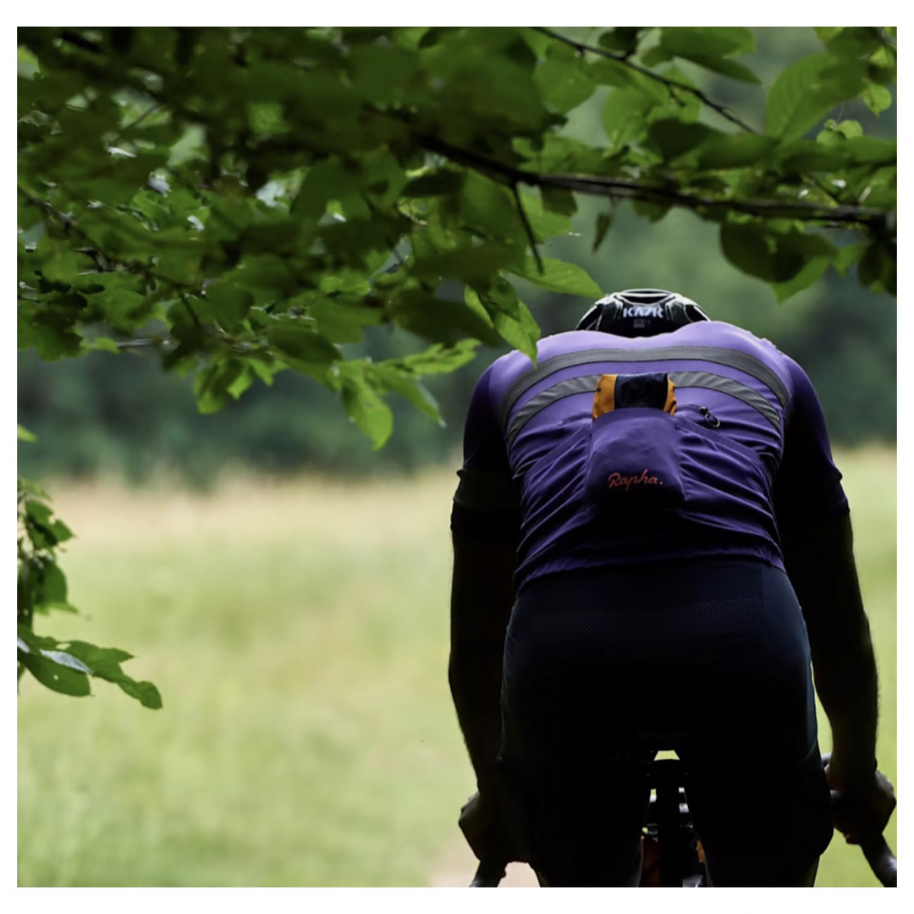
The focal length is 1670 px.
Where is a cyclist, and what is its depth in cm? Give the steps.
Pixel: (659, 601)
Opposite edges: (623, 294), (714, 883)
Span in the image = sqrt((714 - 623)**2 + (883 - 294)**2) = 596 px
Actual span ~ 82.5 cm
Distance = focal length * actual span / span in the image = 1670 * 82.5 / 596 = 231.2 cm
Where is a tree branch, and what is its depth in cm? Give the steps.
Pixel: (655, 193)
Opposite edges: (414, 134), (886, 222)
Span in the image = sqrt((886 - 414)**2 + (222 - 134)**2) = 480 px
Actual span ~ 48.2 cm
Distance = focal length * actual span / span in the image = 1670 * 48.2 / 480 = 167.7 cm
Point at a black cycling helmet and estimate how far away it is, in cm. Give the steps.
Pixel: (641, 312)
Opposite edges: (580, 319), (704, 311)
Span in the image = sqrt((704 - 580)**2 + (319 - 311)**2) = 124 px
Actual span ~ 19.2 cm
Distance = focal length * actual span / span in the image = 1670 * 19.2 / 124 = 258.6 cm
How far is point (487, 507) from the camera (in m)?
2.57
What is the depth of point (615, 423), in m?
2.29
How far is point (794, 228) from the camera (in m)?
1.68
